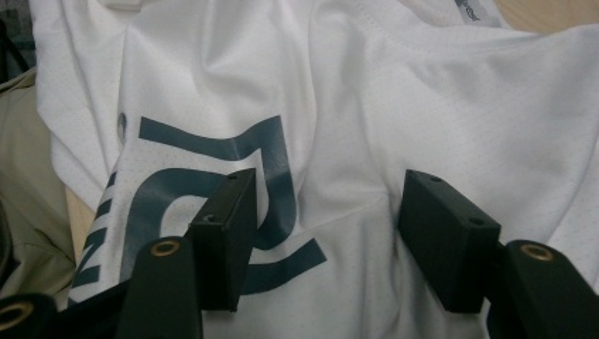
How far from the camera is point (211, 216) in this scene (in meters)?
0.07

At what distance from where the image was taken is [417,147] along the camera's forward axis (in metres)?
0.14

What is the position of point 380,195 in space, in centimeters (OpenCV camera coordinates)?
(3.2, 1.0, 11.9)

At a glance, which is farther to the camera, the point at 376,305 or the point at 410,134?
the point at 410,134

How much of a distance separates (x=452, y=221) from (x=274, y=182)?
0.07m

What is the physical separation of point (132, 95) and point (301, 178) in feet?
0.26

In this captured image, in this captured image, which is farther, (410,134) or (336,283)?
(410,134)

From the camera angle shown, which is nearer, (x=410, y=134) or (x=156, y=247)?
(x=156, y=247)

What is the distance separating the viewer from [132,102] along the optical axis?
0.13m

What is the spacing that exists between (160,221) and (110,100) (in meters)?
0.07

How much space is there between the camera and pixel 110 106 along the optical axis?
0.14 meters

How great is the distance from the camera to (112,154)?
12.4 cm

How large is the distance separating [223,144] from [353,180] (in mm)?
57

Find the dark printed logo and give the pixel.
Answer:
(212, 184)

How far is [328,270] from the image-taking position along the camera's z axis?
9.9 centimetres

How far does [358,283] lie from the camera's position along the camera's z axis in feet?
0.31

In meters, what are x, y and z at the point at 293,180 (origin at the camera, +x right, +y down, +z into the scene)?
(-0.002, 0.004, 0.121)

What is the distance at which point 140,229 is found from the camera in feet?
0.34
